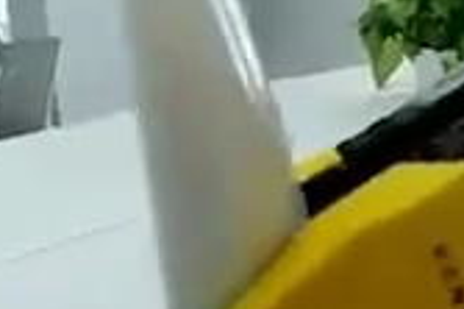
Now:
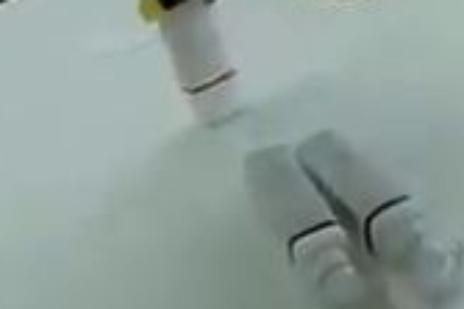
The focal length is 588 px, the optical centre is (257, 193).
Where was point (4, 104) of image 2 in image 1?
out of view
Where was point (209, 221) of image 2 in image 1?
out of view
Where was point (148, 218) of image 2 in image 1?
out of view
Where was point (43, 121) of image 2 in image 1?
out of view
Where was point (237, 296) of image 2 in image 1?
out of view
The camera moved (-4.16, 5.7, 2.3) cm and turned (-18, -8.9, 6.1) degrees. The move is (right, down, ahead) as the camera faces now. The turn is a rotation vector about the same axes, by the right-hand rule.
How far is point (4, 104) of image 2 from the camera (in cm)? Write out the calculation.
Match in image 1: out of view, so can't triangulate
Depth by eye ≈ 59.2 cm
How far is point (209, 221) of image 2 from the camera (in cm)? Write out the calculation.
Match in image 1: out of view, so can't triangulate
Depth by eye ≈ 35.0 cm
